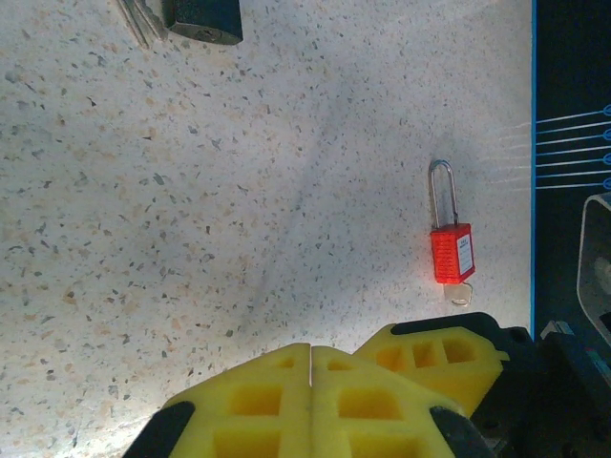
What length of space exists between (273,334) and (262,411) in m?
0.117

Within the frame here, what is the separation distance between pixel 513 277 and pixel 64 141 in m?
0.520

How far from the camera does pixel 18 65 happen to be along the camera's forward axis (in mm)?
113

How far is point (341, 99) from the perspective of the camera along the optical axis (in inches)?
8.93

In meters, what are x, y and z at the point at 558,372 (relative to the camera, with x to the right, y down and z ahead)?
(0.083, 0.047, 0.121)

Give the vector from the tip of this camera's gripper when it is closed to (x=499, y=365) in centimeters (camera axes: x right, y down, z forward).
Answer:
(6.2, 1.1, 2.8)

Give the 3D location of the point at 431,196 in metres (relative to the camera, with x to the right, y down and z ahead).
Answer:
(0.107, -0.027, 0.315)

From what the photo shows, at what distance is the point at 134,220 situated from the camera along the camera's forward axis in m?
0.138

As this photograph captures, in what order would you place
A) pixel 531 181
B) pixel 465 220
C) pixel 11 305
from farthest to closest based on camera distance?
pixel 531 181
pixel 465 220
pixel 11 305

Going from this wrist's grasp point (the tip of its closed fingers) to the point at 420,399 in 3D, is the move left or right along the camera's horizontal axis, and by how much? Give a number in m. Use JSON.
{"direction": "right", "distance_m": 0.019}

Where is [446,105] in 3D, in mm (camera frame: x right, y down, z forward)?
(129, -113, 338)

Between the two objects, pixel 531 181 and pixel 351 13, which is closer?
pixel 351 13

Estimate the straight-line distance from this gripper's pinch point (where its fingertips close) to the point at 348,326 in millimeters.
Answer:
144

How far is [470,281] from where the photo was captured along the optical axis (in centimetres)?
38.0

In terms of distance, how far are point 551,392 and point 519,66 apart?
1.753 feet

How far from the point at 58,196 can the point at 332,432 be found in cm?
11.4

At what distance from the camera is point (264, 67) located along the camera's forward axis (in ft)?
0.602

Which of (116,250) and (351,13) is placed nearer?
(116,250)

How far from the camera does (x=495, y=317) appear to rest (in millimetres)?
440

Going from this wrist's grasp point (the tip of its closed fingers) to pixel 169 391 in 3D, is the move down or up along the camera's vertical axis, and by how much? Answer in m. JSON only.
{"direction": "down", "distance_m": 0.031}

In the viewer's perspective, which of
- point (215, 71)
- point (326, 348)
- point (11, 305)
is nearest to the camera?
point (326, 348)

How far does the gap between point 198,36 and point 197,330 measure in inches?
4.83

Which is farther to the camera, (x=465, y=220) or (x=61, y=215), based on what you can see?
(x=465, y=220)

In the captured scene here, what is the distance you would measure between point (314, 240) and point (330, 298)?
37 mm

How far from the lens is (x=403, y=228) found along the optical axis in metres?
0.281

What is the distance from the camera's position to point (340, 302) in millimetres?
226

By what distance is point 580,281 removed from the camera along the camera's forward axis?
10.8cm
